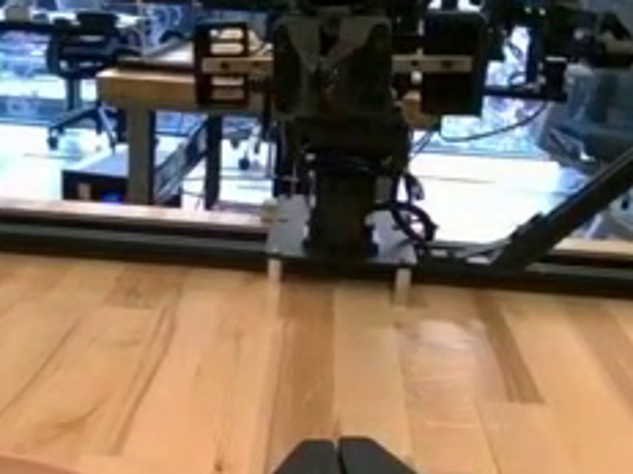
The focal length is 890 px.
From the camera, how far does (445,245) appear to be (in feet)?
2.615

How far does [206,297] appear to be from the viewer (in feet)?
2.253

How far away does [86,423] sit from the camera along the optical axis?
0.480 m

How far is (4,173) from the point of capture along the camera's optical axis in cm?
418.8

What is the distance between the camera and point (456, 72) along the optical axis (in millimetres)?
580

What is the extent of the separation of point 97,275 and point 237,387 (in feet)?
0.752

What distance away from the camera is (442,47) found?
582 mm

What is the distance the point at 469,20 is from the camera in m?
0.570

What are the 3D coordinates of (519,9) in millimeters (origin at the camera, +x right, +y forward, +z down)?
(129, 599, -145)

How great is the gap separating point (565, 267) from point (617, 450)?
0.291 m

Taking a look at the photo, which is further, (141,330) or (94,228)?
(94,228)

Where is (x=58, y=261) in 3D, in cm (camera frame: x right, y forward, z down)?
(-21.8, 74.0, 2.1)

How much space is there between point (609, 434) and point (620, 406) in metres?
0.044

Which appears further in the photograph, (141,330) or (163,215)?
(163,215)

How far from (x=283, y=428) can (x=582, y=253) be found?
0.421 metres

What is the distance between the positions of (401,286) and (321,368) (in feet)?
0.584

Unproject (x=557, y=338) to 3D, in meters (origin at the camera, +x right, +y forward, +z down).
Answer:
(0.176, 0.659, 0.075)

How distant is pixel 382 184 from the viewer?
0.754 metres

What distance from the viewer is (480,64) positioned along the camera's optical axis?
1.874 feet

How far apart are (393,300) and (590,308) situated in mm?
163
